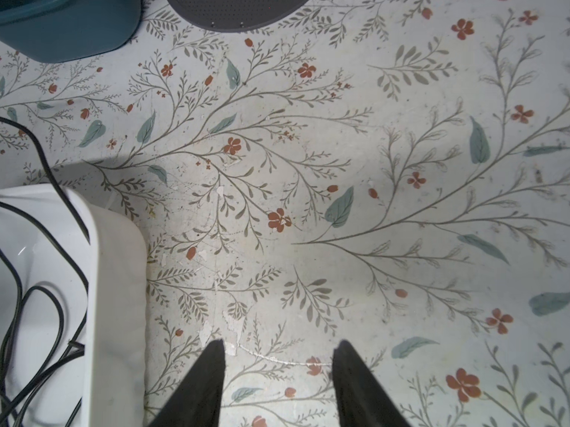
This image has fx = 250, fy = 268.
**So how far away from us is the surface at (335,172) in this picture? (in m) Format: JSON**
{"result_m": 0.205}

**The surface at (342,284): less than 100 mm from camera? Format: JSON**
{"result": false}

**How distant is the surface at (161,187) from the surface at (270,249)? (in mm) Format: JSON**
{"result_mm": 115}

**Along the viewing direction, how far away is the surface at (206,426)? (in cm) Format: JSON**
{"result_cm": 7.7}

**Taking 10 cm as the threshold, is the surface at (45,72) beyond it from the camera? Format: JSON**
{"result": true}

